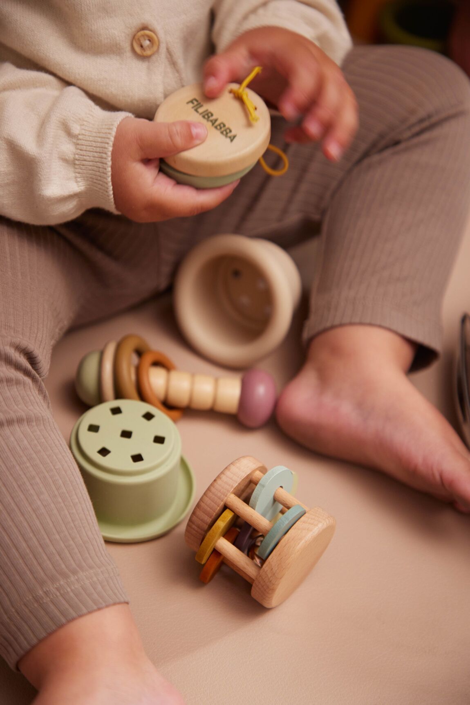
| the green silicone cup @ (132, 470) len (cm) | 8 |
